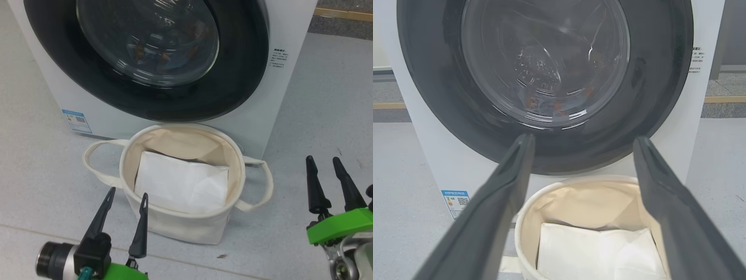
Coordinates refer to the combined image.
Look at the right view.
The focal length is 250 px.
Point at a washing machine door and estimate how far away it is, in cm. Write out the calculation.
Pixel: (421, 65)
Edges: (404, 56), (690, 56)
Span in pixels = 690 - 404 = 286 px
Actual span ≈ 47.7 cm
Depth = focal length * actual span / span in pixels = 250 * 47.7 / 286 = 41.7 cm
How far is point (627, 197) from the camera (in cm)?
56.6
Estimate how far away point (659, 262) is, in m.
0.505
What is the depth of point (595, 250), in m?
0.543
